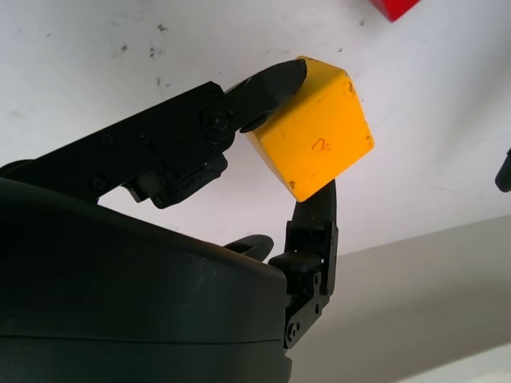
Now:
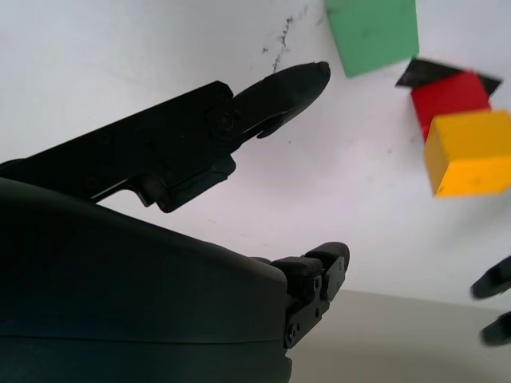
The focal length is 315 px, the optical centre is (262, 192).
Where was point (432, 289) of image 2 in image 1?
[446, 214]
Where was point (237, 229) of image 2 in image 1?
[211, 233]
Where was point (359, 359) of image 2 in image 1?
[403, 320]
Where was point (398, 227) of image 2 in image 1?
[387, 154]
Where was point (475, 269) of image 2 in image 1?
[482, 172]
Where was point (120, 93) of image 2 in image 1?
out of view
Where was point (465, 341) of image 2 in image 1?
[498, 254]
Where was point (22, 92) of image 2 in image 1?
out of view
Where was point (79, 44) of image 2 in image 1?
out of view
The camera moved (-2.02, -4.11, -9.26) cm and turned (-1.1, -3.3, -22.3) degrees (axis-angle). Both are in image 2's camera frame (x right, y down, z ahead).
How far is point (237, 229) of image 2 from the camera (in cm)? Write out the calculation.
Match in image 1: (211, 233)
Lens distortion: small
Without the rotation = (211, 233) rotated by (1.1, 3.3, 22.3) degrees = (219, 208)
Parallax in y = 208 − 229 = -21 px
Pixels from centre = 208 − 192 = 16 px
Depth = (focal length × move down − pixels from centre × move ahead) ÷ parallax = (315 × (-4.11) − 16 × (-9.26)) ÷ (-21) = (-1294.65 − (-148.16)) ÷ (-21) = -1146.49 ÷ (-21) = 54.6 cm
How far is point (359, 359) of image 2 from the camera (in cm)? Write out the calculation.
Match in image 1: (403, 320)
Lens distortion: small
Without the rotation = (403, 320) rotated by (1.1, 3.3, 22.3) degrees = (364, 364)
Parallax in x = 364 − 359 = 5 px, too small to triangulate
Depth by eye ≈ 74.1 cm
